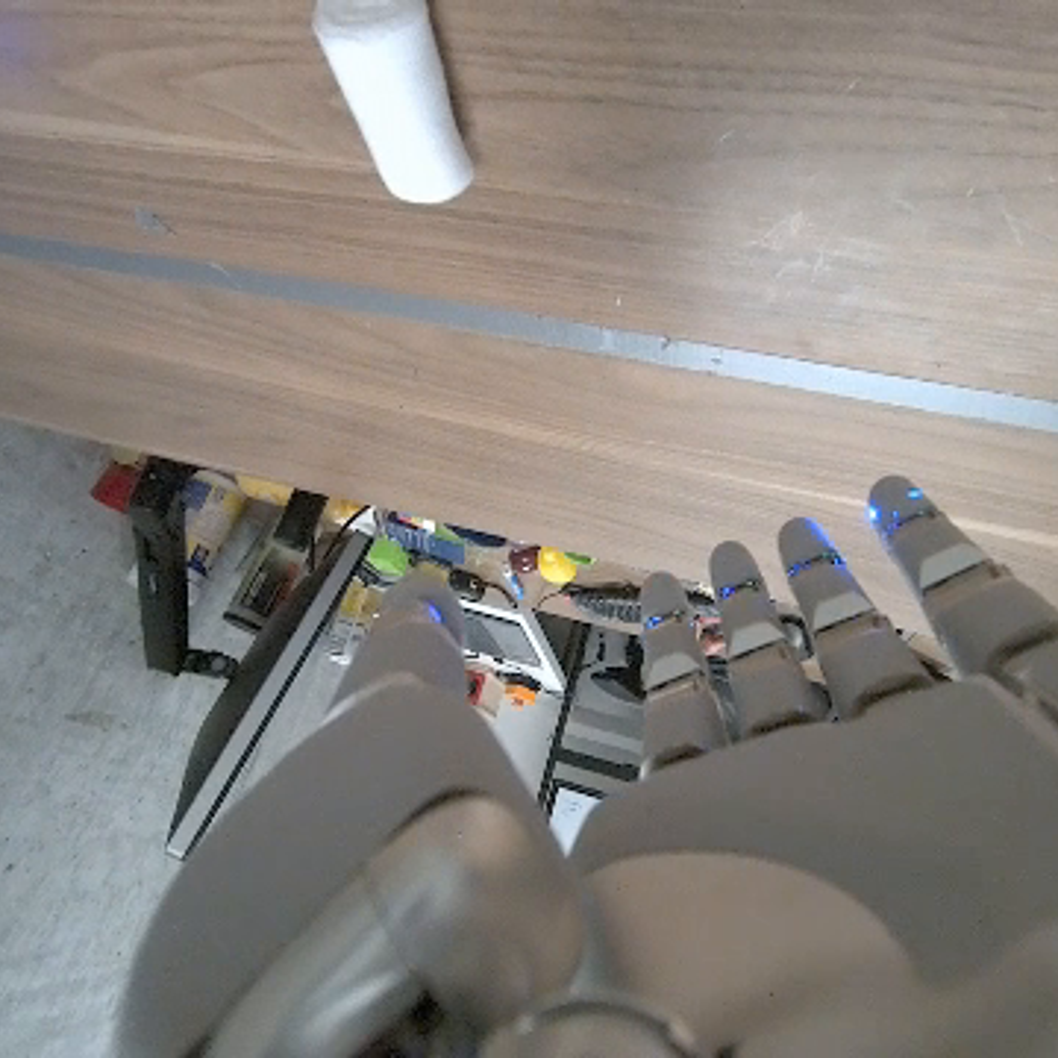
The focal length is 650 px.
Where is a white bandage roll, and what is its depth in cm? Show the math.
Location: (412, 148)
Endpoints: (349, 110), (445, 82)
Apparent size = √((445 - 349)² + (110 - 82)²) = 100 px
Physical size ≈ 3.3 cm
Depth = focal length · physical size / apparent size = 650 · 3.3 / 100 = 21.4 cm
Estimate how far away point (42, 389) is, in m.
0.565
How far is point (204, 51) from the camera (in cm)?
24.2
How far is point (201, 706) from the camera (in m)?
1.291
